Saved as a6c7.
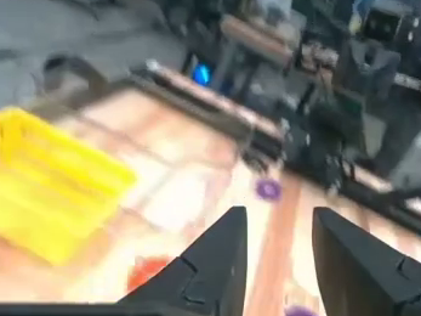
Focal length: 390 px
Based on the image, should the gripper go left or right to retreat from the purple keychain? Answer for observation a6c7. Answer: left
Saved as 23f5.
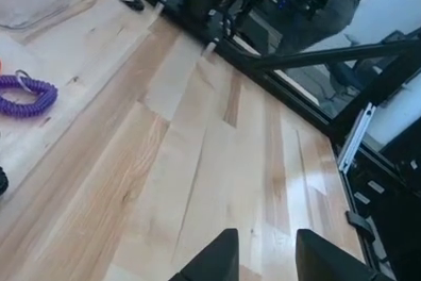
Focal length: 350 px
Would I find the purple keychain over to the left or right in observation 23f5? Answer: left
